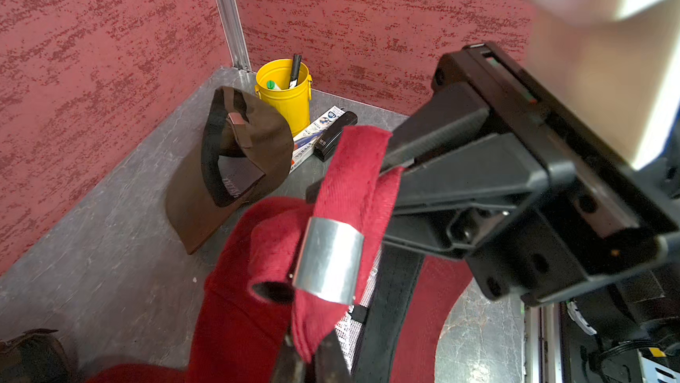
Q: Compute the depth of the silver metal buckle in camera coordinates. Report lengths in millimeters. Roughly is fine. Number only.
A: 76
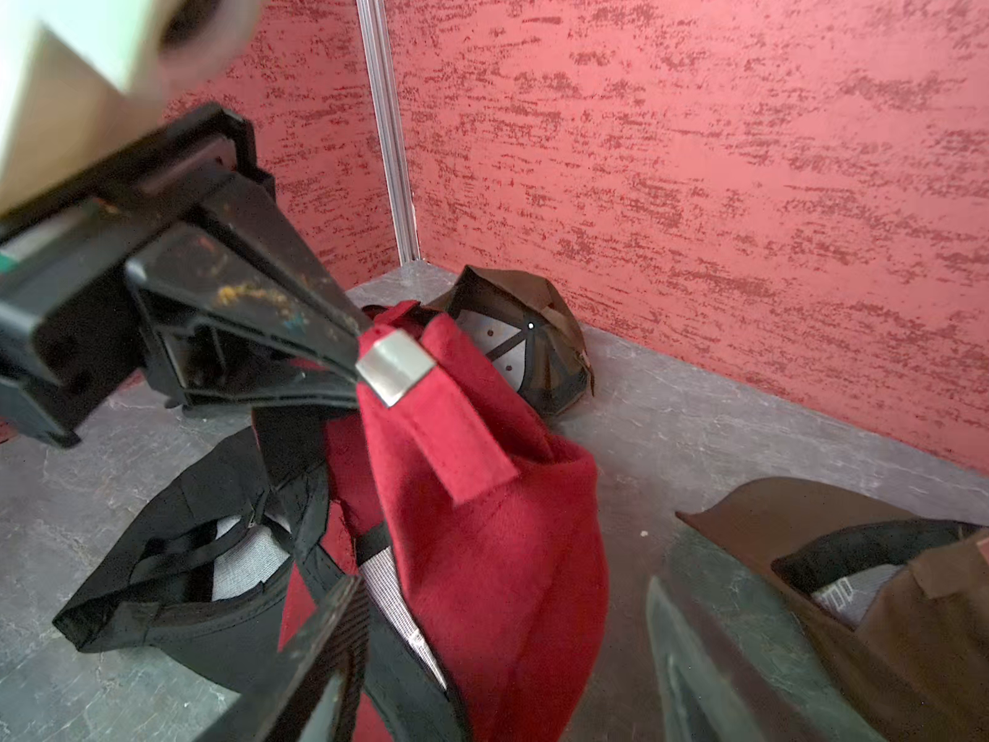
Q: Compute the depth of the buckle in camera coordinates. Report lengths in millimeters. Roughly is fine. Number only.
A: 122
